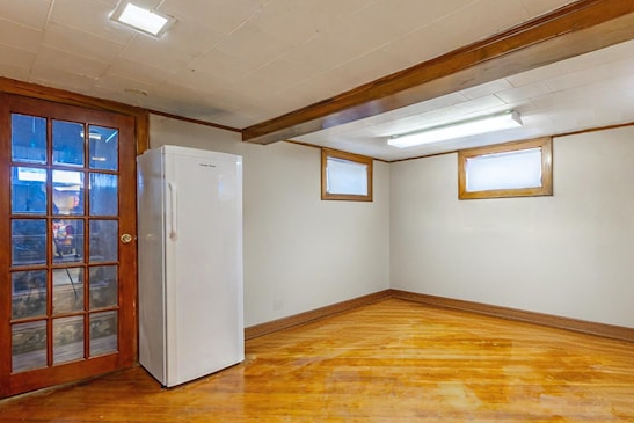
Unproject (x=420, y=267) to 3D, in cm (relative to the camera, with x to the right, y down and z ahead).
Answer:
(162, 88, 531)

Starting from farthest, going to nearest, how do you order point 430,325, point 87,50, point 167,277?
point 430,325 → point 167,277 → point 87,50

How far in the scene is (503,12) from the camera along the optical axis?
5.50 ft

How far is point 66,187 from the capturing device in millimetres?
2831

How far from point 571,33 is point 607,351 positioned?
3.16 m

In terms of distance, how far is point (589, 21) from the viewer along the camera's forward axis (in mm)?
1574

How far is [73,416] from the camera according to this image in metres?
2.33

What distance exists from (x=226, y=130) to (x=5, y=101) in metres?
1.70

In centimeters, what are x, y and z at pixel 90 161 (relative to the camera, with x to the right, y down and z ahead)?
(-185, -40, 295)

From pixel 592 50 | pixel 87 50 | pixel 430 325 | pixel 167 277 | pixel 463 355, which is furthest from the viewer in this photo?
pixel 430 325

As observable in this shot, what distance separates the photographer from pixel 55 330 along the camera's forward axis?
276 centimetres

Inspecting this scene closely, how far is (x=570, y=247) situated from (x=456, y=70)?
3.06 metres

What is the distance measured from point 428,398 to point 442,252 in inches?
115

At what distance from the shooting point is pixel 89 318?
114 inches

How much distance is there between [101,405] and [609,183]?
514 cm

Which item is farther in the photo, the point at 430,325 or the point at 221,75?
the point at 430,325

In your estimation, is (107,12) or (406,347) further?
(406,347)

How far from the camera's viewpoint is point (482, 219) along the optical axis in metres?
4.64

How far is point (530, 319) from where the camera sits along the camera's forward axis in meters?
4.13

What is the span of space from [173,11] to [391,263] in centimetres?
478

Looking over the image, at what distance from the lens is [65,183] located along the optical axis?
111 inches

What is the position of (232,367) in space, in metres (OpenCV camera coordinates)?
(-0.74, 1.39, 3.04)

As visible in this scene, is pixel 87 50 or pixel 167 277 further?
pixel 167 277
